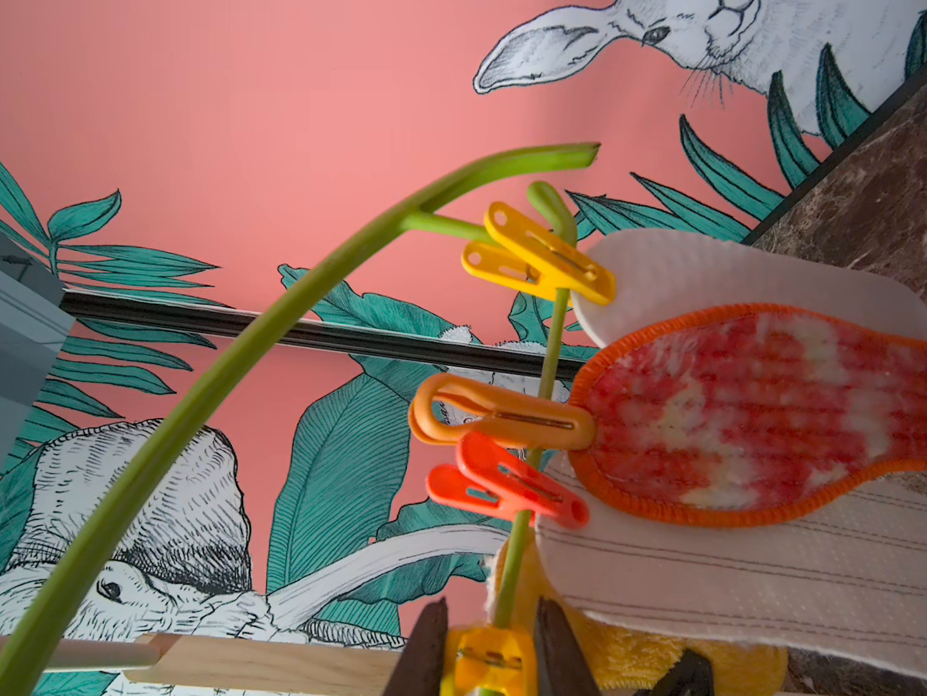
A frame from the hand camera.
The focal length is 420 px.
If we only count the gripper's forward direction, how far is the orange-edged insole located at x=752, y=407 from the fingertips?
2.8in

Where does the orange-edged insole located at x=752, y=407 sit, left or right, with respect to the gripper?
Right

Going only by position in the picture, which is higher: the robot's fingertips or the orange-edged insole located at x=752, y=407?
The orange-edged insole located at x=752, y=407

